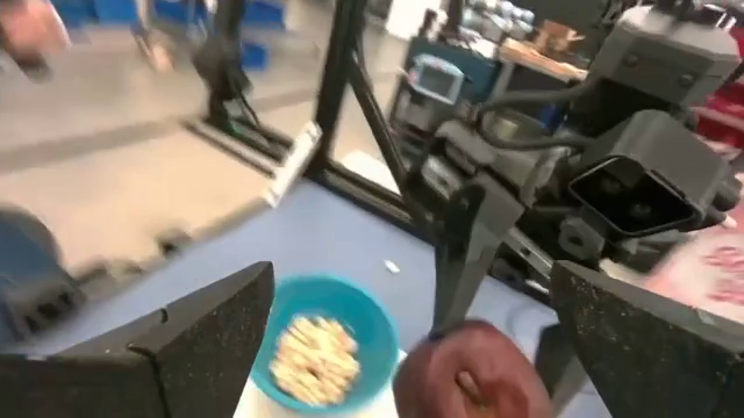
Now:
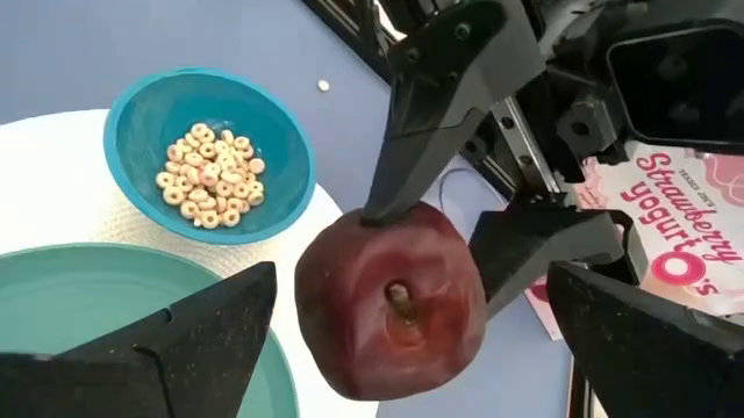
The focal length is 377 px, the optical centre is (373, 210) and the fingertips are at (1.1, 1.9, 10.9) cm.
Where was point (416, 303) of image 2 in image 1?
[482, 388]
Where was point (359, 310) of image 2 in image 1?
[442, 400]
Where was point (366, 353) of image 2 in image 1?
out of view
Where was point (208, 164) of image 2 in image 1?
[312, 351]
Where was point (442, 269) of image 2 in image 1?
[492, 357]
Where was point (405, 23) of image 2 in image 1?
[431, 206]
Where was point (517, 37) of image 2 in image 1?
[496, 198]
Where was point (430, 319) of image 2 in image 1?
[498, 402]
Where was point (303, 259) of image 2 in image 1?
[396, 377]
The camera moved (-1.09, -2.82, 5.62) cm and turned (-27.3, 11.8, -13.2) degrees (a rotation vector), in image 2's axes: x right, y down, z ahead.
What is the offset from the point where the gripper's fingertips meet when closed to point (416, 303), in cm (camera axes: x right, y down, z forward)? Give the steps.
Same point in image 1: (482, 388)
Lens distortion: small
Corrected for the turn = (482, 388) rotated by (27.3, -11.8, 13.2) degrees = (376, 204)
Disparity in y = 204 - 303 = -99 px
Pixels from centre = 204 - 210 = -6 px
Depth = (focal length * move down - pixels from centre * move ahead) / disparity = (377 * (-2.82) - (-6) * 5.62) / (-99) = (-1063.14 - (-33.72)) / (-99) = -1029.42 / (-99) = 10.4 cm
Right of the camera = (x - centre x) * depth / focal length = (416 - 373) * 10.4 / 377 = 1.2 cm
Down from the camera = (y - centre y) * depth / focal length = (303 - 210) * 10.4 / 377 = 2.6 cm
From the fingertips = (right, down, depth) - fingertips = (1.2, 2.6, 10.4) - (1.1, 1.9, 10.9) = (0.1, 0.7, -0.5) cm
If I closed now, would that point be between the fingertips? yes
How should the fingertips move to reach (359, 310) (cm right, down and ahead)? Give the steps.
Same point in image 1: (442, 400)
Lens distortion: small
Corrected for the turn = (442, 400) rotated by (27.3, -11.8, 13.2) degrees = (339, 207)
Disparity in y = 207 - 310 = -103 px
Pixels from centre = 207 - 210 = -3 px
Depth = (focal length * move down - pixels from centre * move ahead) / disparity = (377 * (-2.82) - (-3) * 5.62) / (-103) = (-1063.14 - (-16.86)) / (-103) = -1046.28 / (-103) = 10.2 cm
Right of the camera = (x - centre x) * depth / focal length = (359 - 373) * 10.2 / 377 = -0.4 cm
Down from the camera = (y - centre y) * depth / focal length = (310 - 210) * 10.2 / 377 = 2.7 cm
From the fingertips = (right, down, depth) - fingertips = (-0.4, 2.7, 10.2) - (1.1, 1.9, 10.9) = (-1.5, 0.8, -0.7) cm
If I closed now, would that point be between the fingertips? yes
